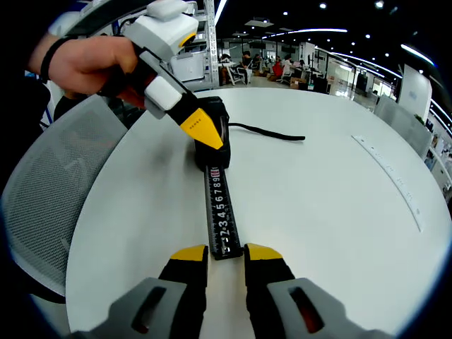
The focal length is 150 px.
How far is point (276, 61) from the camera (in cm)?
390.1
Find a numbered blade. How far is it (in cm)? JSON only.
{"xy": [223, 234], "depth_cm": 11.7}
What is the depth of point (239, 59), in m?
4.087
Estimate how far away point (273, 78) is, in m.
3.994
